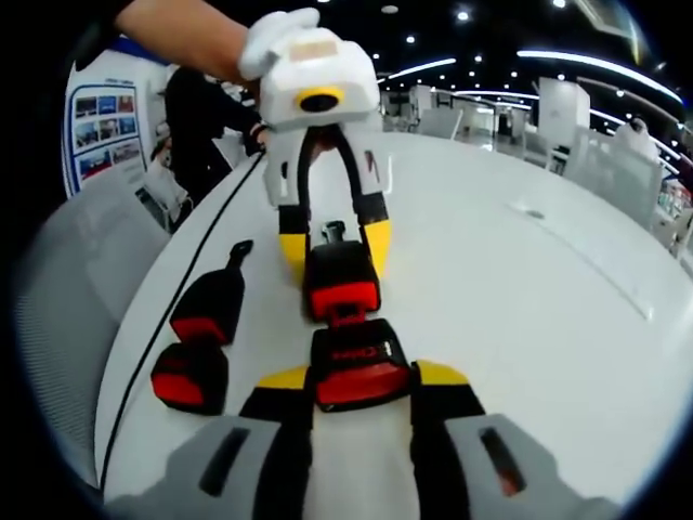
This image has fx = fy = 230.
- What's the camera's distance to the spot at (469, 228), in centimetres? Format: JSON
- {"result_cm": 25.4}
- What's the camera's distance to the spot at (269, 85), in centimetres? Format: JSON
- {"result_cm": 8.2}
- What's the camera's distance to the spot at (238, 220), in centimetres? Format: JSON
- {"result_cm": 33.0}
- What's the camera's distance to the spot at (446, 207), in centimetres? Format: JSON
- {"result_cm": 30.6}
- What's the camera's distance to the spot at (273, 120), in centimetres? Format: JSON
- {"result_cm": 10.0}
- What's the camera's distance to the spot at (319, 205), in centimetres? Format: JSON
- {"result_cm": 33.9}
